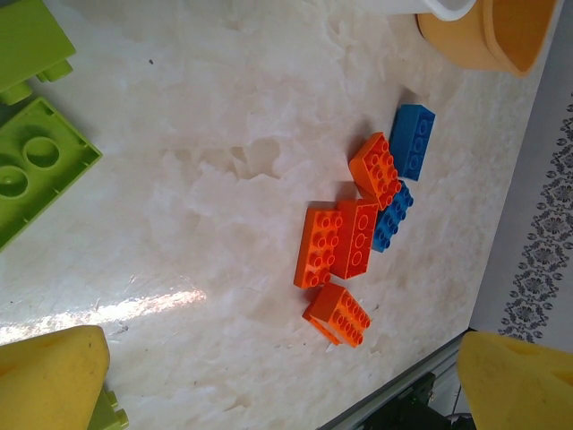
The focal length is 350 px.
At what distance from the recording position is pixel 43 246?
15.7 cm

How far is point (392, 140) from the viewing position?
322mm

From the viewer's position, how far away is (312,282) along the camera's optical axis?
0.28 m

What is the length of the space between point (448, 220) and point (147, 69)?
427 mm

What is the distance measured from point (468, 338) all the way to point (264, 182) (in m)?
0.17

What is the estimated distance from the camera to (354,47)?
26.2cm

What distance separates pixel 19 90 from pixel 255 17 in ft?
0.43

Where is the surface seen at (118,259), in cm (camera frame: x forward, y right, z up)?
(18.2, -8.4, -2.1)

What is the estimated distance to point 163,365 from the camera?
219mm

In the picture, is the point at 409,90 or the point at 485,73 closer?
the point at 409,90

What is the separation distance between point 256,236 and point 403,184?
160 millimetres

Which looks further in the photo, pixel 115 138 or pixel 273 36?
pixel 273 36

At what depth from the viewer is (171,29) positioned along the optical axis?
0.560 feet

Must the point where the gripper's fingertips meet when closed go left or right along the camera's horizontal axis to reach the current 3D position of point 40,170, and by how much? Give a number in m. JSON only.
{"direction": "left", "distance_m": 0.098}

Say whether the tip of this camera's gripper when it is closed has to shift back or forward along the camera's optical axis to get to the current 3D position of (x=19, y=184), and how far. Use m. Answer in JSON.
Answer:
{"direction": "forward", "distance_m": 0.045}

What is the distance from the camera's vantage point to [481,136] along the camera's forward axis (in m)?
0.48

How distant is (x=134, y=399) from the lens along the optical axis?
21.1cm

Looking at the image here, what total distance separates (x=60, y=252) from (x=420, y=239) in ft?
1.25

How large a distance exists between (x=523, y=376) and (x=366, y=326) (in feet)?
0.83

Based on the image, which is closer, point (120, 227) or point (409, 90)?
point (120, 227)

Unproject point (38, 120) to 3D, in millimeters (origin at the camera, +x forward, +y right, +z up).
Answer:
(137, -95, 38)

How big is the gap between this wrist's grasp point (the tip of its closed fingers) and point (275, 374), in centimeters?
22.8

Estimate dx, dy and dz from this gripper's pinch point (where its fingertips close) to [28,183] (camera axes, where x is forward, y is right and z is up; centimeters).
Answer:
(4.4, -10.0, 4.8)

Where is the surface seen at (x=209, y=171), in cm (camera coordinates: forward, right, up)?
(20.6, -4.1, 2.7)

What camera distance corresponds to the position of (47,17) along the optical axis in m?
0.11

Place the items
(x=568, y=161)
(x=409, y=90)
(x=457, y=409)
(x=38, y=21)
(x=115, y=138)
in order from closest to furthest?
(x=38, y=21) → (x=115, y=138) → (x=409, y=90) → (x=568, y=161) → (x=457, y=409)

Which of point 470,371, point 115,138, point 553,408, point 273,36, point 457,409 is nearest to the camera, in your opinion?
point 553,408
